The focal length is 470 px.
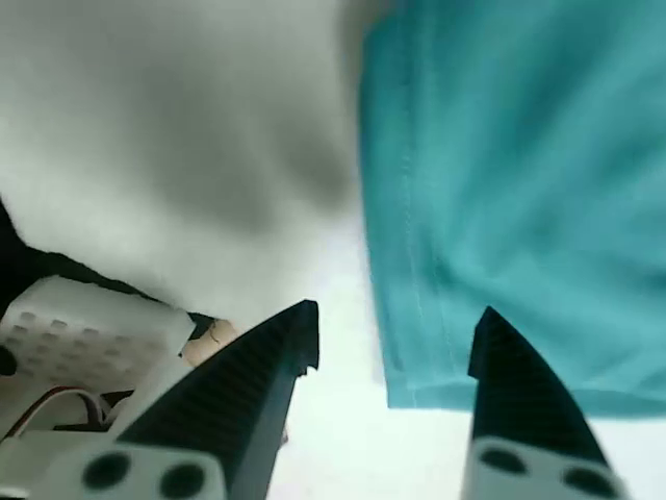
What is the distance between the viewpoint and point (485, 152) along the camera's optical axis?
118 millimetres

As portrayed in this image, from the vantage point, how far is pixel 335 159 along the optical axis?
122mm

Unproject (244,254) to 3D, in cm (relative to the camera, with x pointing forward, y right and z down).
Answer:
(14.4, -3.0, 0.1)

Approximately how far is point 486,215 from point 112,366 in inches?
4.92

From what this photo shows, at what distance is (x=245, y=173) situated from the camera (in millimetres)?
129

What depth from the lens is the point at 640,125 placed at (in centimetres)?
10.8

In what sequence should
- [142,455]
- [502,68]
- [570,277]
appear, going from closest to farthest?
[142,455], [502,68], [570,277]

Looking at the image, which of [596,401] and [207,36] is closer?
[207,36]

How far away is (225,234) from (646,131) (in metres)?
0.11

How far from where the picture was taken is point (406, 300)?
0.475 ft

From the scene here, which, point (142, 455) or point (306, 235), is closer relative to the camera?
point (142, 455)

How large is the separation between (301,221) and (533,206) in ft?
0.21

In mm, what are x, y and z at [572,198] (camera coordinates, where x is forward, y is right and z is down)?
(121, 59, -13)

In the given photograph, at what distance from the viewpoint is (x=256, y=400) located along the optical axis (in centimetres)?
9.2

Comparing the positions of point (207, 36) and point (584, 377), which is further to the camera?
point (584, 377)

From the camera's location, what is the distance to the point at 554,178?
0.12m

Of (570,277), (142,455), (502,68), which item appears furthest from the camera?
(570,277)

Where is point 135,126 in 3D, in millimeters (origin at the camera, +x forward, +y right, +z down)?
(127, -56, -33)

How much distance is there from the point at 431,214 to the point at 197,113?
6.7cm

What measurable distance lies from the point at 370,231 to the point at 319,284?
25 mm

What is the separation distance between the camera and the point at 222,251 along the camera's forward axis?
14.4 centimetres

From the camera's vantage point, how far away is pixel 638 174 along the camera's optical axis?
0.11m

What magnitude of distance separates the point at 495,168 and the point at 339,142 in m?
0.04
